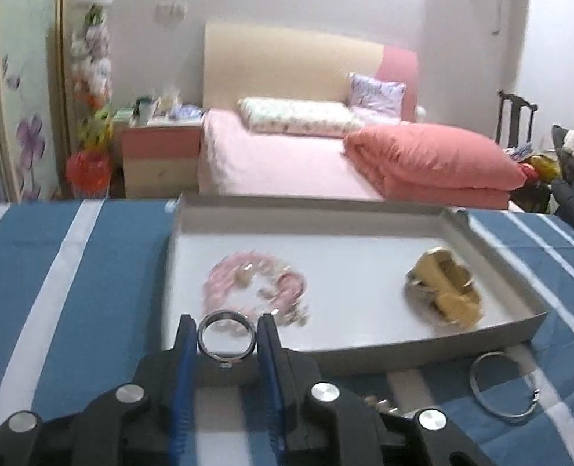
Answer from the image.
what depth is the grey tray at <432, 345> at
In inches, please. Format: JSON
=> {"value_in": 9}
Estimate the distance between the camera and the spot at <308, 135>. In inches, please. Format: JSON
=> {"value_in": 72}
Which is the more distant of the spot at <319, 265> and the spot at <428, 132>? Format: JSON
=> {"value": "spot at <428, 132>"}
